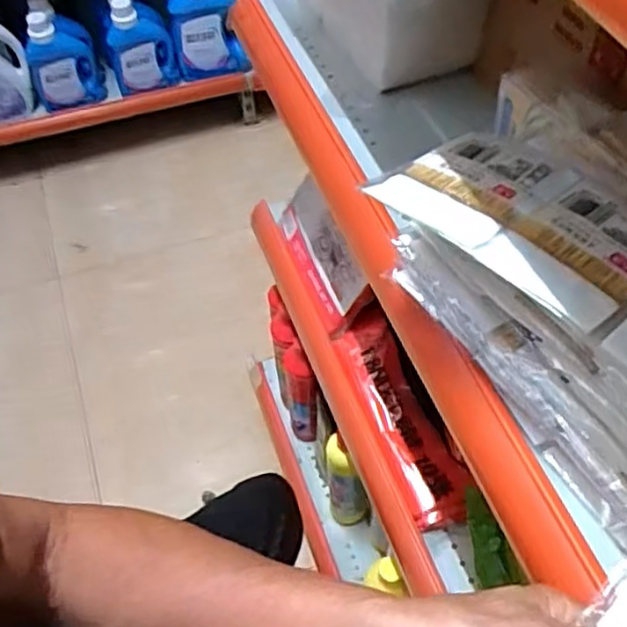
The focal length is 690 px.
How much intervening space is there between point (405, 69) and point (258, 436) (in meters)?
0.897

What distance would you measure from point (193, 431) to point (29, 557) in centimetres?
108.0

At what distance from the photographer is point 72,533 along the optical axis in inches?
13.77

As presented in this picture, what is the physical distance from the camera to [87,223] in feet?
5.237

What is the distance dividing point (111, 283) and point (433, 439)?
1033 mm

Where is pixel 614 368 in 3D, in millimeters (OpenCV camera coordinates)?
(132, 24, 300)

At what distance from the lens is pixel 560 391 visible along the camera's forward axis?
0.348 meters

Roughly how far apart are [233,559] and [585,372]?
19.6 cm

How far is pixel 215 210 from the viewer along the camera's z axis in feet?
5.428

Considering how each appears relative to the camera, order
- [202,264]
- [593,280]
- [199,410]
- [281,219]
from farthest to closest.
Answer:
1. [202,264]
2. [199,410]
3. [281,219]
4. [593,280]

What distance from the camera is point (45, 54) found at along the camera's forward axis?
154.3 centimetres

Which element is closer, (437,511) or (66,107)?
(437,511)

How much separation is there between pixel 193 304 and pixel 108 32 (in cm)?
62.5

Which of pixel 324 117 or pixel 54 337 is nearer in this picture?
pixel 324 117

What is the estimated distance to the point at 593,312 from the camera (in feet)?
1.005

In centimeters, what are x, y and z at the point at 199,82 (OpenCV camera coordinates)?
(-27.1, -54.7, 166.0)

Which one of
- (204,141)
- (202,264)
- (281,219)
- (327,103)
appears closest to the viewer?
(327,103)

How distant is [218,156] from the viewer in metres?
1.737

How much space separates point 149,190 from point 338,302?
3.382 ft

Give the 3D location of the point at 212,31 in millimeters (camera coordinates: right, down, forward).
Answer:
(-226, -632, 1572)

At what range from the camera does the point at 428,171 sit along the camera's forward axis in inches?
14.82

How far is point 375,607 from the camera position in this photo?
12.30 inches
